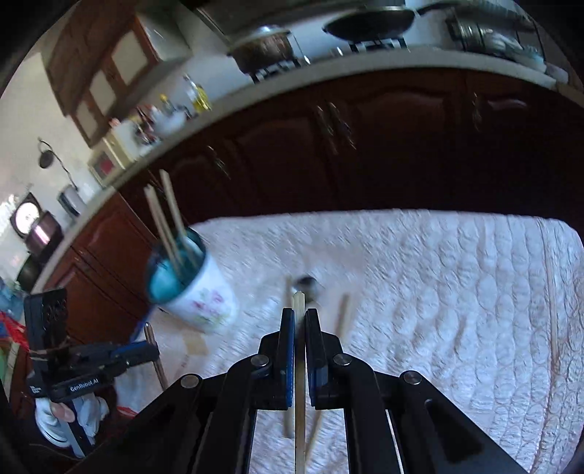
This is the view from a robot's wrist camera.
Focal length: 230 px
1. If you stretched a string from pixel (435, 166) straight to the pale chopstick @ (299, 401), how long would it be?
about 68.9 centimeters
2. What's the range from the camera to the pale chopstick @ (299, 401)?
about 10.2 centimeters
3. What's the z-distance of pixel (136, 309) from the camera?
about 107.5 centimeters
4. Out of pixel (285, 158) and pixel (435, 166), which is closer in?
pixel (435, 166)
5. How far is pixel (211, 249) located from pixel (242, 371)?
about 40.5 centimeters
